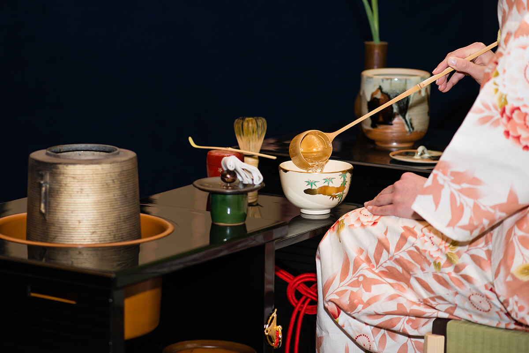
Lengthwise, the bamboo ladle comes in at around 38 cm.
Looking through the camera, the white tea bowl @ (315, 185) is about 156 cm away.
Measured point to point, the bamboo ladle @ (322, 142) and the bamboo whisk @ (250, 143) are 15 cm apart.
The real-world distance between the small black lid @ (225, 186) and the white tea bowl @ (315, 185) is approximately 23 cm.
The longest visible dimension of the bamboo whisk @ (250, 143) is 15 cm.
